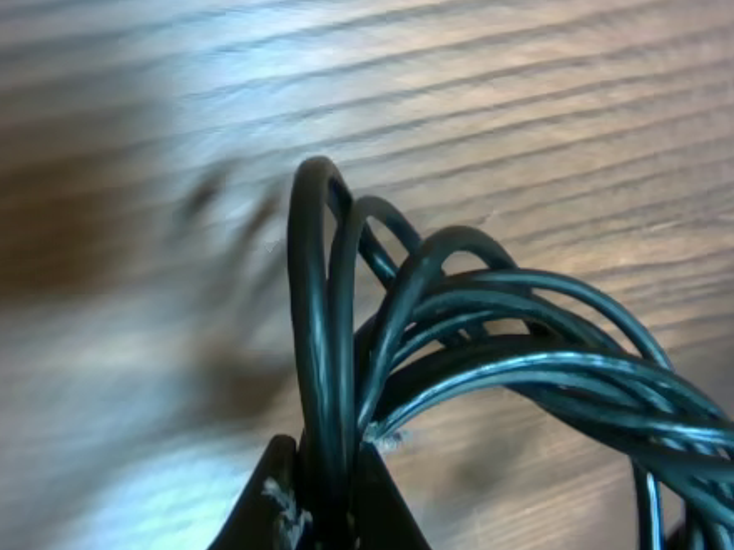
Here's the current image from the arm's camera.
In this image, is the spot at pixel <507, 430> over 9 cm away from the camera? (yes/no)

yes

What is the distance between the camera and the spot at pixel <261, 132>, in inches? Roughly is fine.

5 in

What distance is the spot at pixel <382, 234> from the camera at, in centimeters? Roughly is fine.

14 cm

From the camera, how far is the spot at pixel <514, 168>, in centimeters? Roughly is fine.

15 cm

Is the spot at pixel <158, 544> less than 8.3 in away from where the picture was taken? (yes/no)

yes

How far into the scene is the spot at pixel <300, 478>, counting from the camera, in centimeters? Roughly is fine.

8 cm

